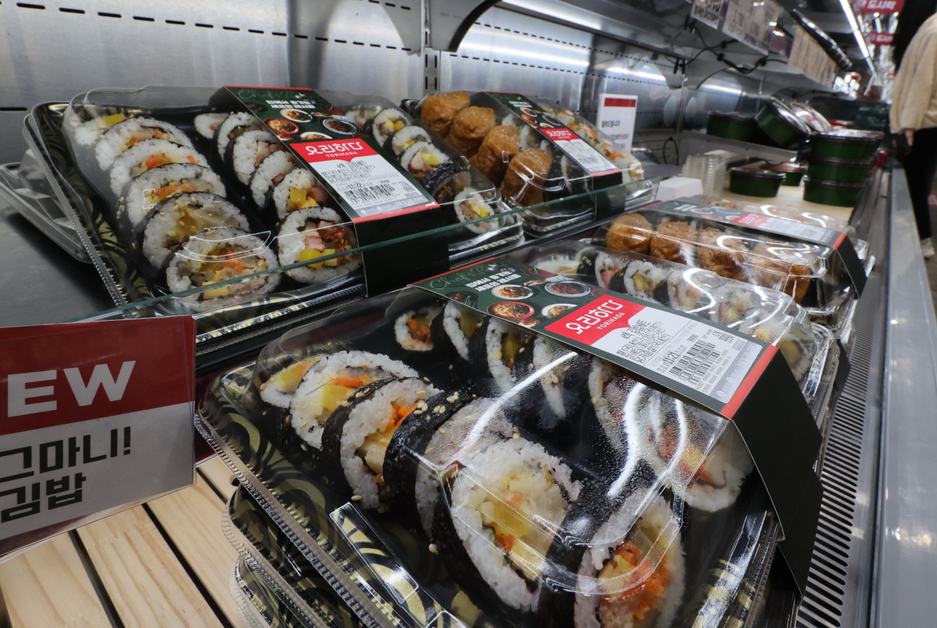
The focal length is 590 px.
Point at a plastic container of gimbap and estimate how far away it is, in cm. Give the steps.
Location: (699, 301)
Edges: (511, 254), (834, 358)
Size in the image = √((834 − 511)² + (358 − 254)²) = 339 px
Real size ≈ 17.5 cm
Depth = focal length × real size ÷ size in the image = 590 × 17.5 ÷ 339 = 30.5 cm
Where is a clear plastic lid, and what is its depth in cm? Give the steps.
Location: (243, 200)
Edges: (74, 181), (520, 230)
Size in the image = √((520 − 74)² + (230 − 181)²) = 449 px
Real size ≈ 22.0 cm
Depth = focal length × real size ÷ size in the image = 590 × 22.0 ÷ 449 = 28.9 cm
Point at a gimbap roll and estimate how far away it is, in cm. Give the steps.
Location: (504, 520)
Edges: (482, 596), (528, 440)
Size in the image = √((528 − 482)² + (596 − 440)²) = 163 px
Real size ≈ 5.0 cm
Depth = focal length × real size ÷ size in the image = 590 × 5.0 ÷ 163 = 18.1 cm
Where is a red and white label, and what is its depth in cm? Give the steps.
Location: (663, 343)
Edges: (566, 315), (749, 369)
Size in the image = √((749 − 566)² + (369 − 315)²) = 191 px
Real size ≈ 7.2 cm
Depth = focal length × real size ÷ size in the image = 590 × 7.2 ÷ 191 = 22.2 cm
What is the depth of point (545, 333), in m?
0.225
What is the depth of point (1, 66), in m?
0.297
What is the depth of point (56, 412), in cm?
15.8
